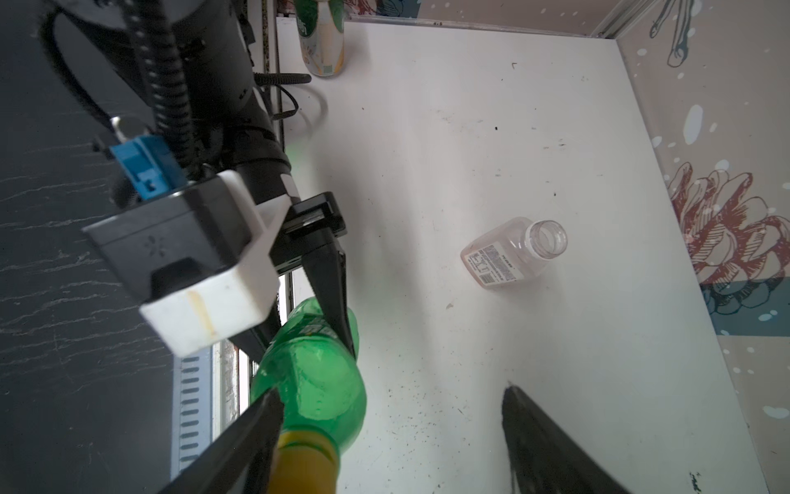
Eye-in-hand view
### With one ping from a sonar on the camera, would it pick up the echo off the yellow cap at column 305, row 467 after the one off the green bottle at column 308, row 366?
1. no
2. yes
1

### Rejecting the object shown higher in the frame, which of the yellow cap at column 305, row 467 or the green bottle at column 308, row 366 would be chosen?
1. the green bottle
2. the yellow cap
2

